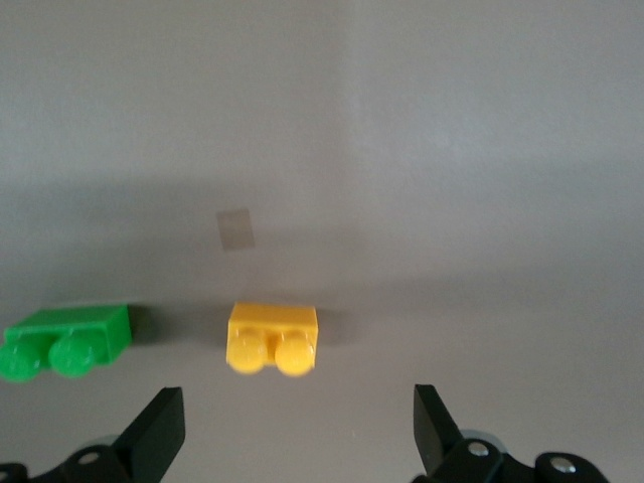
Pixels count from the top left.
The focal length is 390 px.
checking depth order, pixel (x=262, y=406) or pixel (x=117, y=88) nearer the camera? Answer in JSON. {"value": "pixel (x=117, y=88)"}
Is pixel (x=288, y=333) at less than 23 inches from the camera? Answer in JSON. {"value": true}
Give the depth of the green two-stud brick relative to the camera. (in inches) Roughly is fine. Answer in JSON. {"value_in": 10}
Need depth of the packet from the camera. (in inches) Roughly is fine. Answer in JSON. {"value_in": null}
